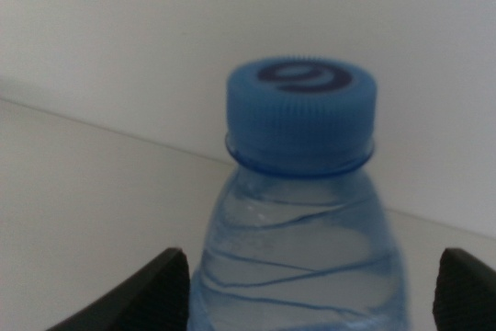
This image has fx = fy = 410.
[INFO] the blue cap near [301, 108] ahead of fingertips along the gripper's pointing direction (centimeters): 22.2
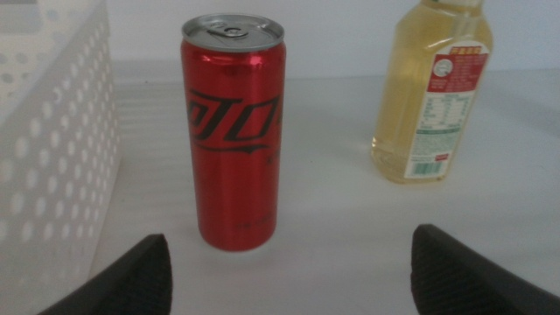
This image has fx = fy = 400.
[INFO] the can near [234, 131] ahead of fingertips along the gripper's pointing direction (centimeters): 10.4
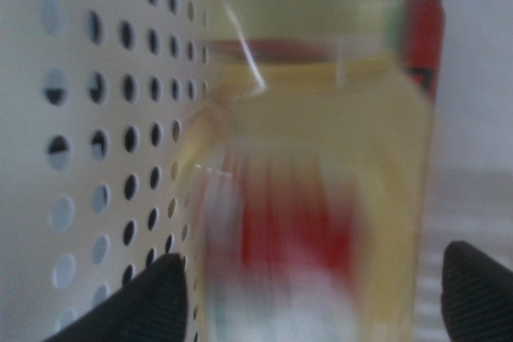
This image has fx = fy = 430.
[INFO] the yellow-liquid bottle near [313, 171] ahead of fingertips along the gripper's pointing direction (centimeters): 10.0
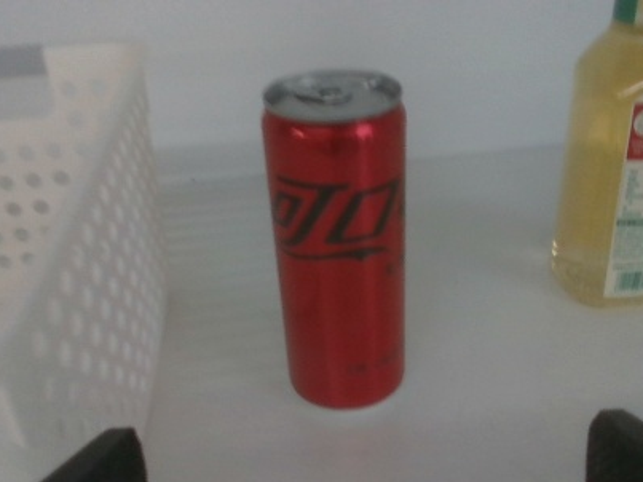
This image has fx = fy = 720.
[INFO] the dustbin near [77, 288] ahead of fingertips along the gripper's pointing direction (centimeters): 11.4
